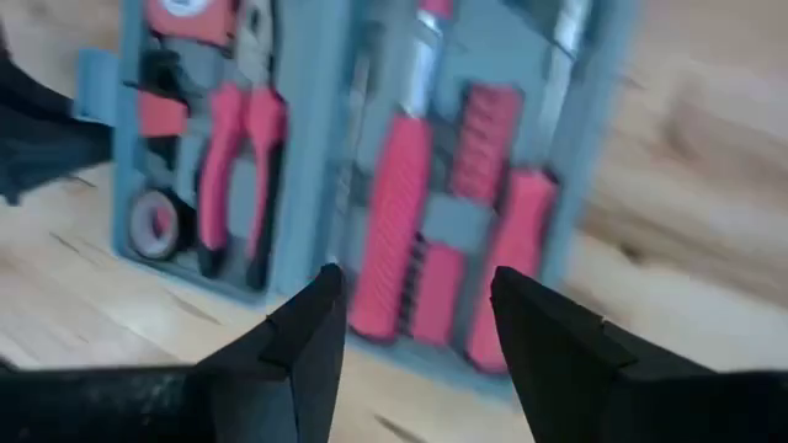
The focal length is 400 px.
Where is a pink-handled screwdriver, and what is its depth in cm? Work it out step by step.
Position in the image: (403, 170)
Edge pixels: (379, 163), (427, 173)
Size in the image = √((427 − 379)² + (173 − 163)²) = 49 px
Physical size ≈ 2.4 cm
Distance from the camera = focal length × physical size / size in the image = 400 × 2.4 / 49 = 19.6 cm
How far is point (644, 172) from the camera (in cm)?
16.8
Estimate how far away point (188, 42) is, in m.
0.21
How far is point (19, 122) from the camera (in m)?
0.21
